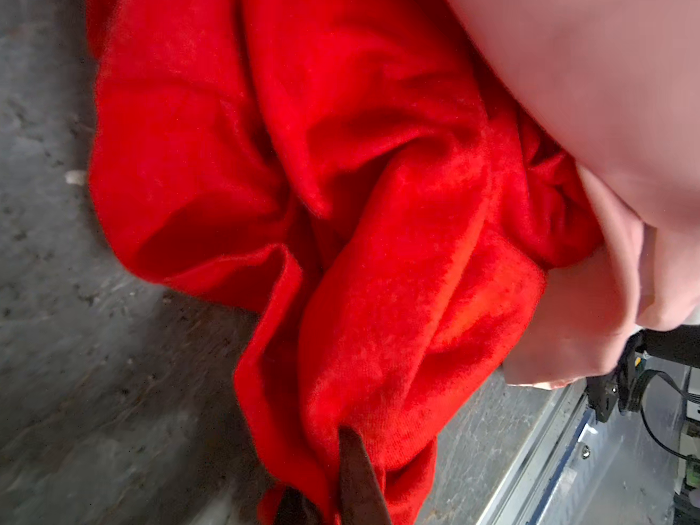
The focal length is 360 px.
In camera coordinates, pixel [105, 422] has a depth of 7.8 centimeters.
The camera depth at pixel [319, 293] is 8.5 centimeters.
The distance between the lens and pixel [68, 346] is 7.2 centimeters.
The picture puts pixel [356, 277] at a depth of 8.3 centimeters.
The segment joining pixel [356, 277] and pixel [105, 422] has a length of 6.5 centimeters.
